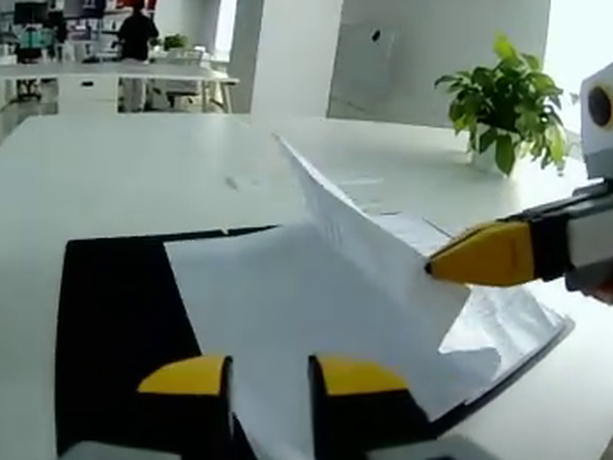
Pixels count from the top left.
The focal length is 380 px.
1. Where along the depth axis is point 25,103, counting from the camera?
approx. 380.9 cm
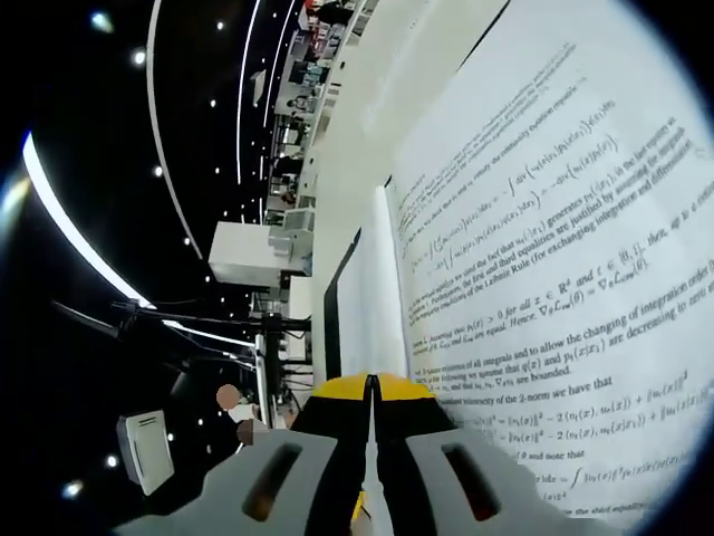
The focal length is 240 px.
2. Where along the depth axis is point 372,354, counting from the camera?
approx. 17.0 cm
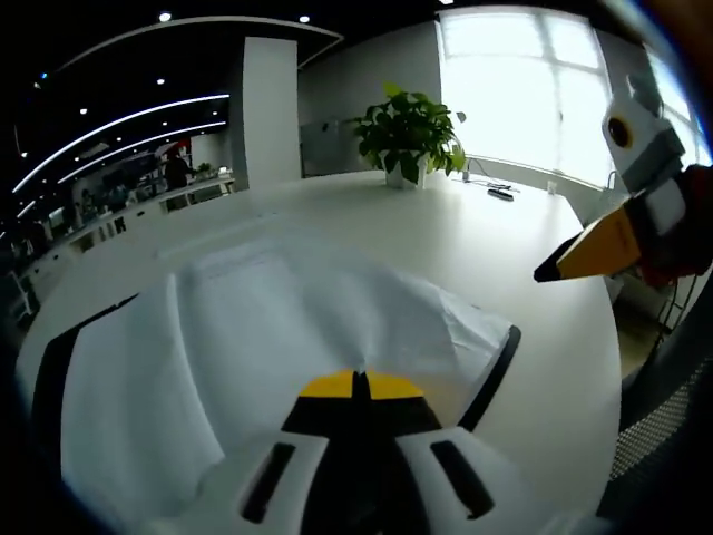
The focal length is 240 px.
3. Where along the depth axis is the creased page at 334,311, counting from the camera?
approx. 17.0 cm
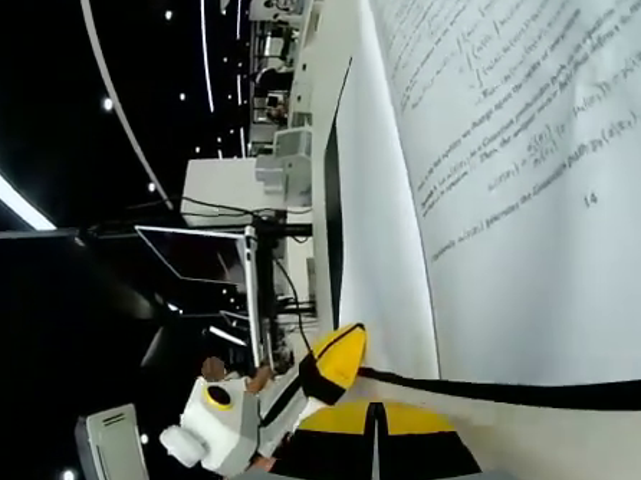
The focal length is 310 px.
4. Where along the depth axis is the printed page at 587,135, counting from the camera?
approx. 3.8 cm
